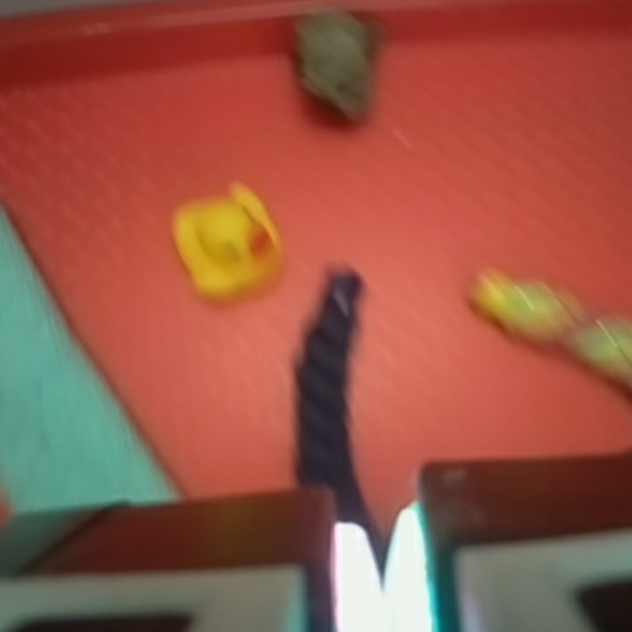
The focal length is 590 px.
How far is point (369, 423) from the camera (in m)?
0.190
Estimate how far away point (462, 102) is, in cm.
21.0
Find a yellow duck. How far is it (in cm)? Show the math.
Pixel: (228, 242)
Edges: (211, 200), (248, 291)
Apparent size = sqrt((248 - 211)^2 + (291 - 200)^2) = 98 px
Physical size: about 3.2 cm
Distance = focal length * physical size / apparent size = 590 * 3.2 / 98 = 19.3 cm
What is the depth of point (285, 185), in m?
0.199
